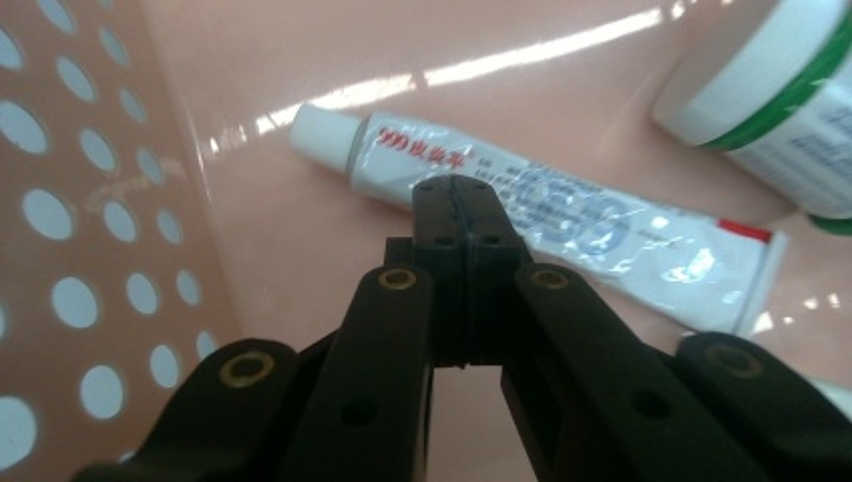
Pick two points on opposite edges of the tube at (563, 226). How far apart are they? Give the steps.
Physical size ≈ 13.9 cm
Endpoints: (289, 140), (768, 291)
Apparent size = √((768 - 289)² + (291 - 140)²) = 502 px
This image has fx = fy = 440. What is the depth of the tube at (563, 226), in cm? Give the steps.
Depth = focal length × physical size / apparent size = 440 × 13.9 / 502 = 12.2 cm
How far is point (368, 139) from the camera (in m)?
0.114
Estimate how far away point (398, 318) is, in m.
0.068
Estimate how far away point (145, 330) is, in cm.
8.9
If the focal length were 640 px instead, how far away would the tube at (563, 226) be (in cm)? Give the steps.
Depth = focal length × physical size / apparent size = 640 × 13.9 / 502 = 17.7 cm
